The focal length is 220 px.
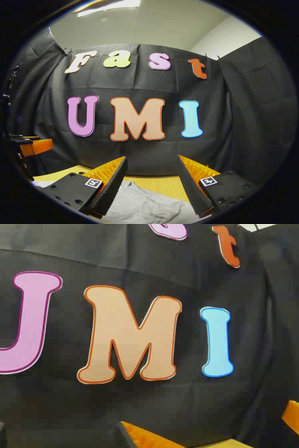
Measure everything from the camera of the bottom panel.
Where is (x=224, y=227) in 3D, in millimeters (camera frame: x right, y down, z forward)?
(450, -592, 925)

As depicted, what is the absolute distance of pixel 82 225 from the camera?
0.613 m

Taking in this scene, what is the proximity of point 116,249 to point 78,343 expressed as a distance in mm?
377

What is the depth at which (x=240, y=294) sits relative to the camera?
2.924 ft

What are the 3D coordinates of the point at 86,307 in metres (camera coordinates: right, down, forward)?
(-0.172, -0.090, 0.562)

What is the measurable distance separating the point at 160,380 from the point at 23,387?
0.399 m

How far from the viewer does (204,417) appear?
0.709 m

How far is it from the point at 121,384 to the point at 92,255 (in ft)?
1.488

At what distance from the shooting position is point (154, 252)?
0.719m

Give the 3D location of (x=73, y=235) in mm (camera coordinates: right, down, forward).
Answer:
(-217, -372, 586)

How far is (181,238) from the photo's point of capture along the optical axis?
0.794m

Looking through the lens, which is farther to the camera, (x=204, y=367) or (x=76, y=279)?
(x=204, y=367)

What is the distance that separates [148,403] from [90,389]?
0.193 metres

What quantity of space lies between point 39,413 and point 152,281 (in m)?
0.576

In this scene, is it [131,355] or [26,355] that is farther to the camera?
[131,355]

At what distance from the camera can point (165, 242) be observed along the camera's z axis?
29.55 inches

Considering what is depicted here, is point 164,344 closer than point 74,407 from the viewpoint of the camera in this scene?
No

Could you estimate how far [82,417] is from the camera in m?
0.539

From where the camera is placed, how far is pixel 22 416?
465 mm

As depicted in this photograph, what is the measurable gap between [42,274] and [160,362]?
0.447 m

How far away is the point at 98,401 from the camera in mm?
561
